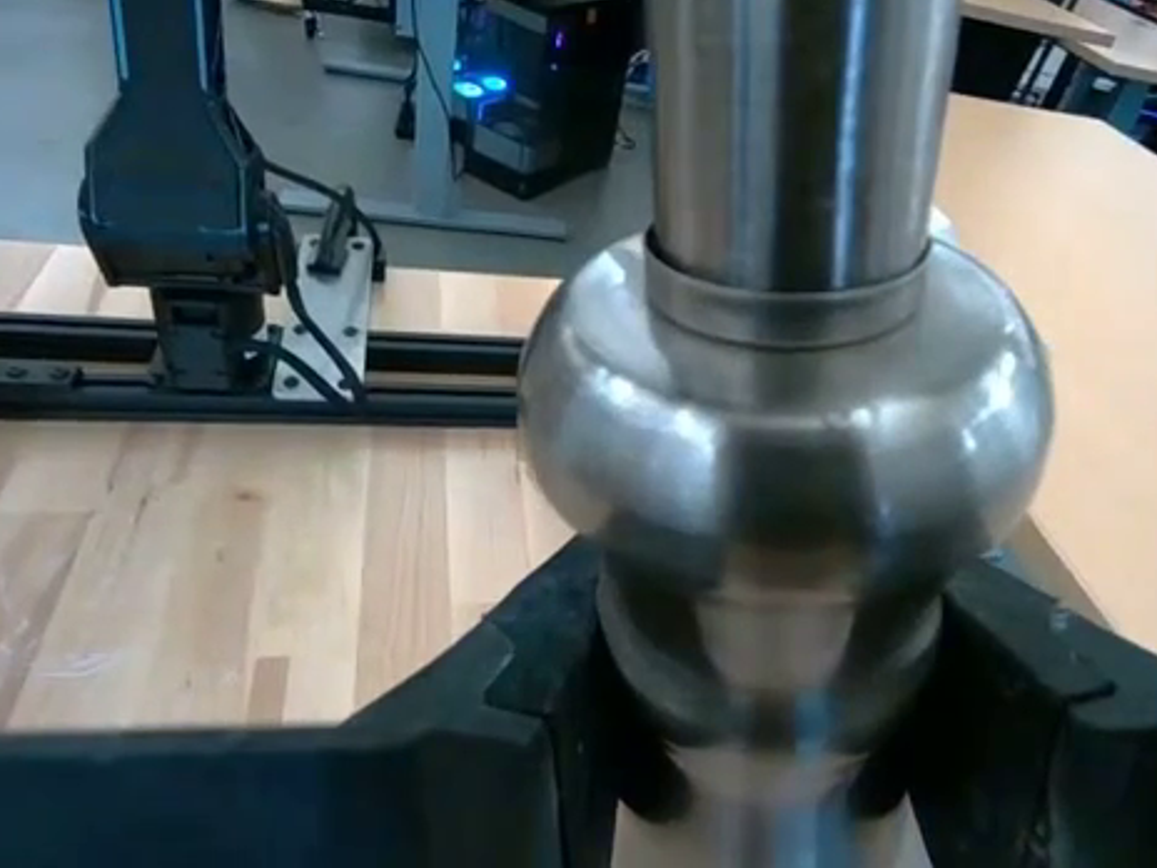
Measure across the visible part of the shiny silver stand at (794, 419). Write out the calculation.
Physical span ≈ 4.4 cm
Endpoints: (519, 419), (1053, 419)
Span in the image = 1053 - 519 = 534 px
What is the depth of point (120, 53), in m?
0.356
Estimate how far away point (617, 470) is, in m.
0.062
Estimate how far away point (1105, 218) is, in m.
0.881
